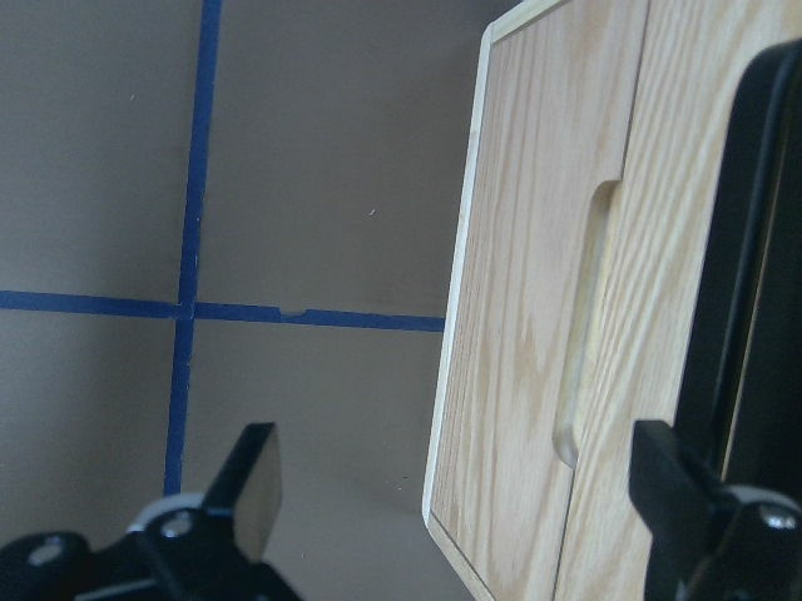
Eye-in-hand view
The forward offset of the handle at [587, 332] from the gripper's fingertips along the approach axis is 4 inches.
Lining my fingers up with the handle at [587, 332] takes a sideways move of 2 inches right.
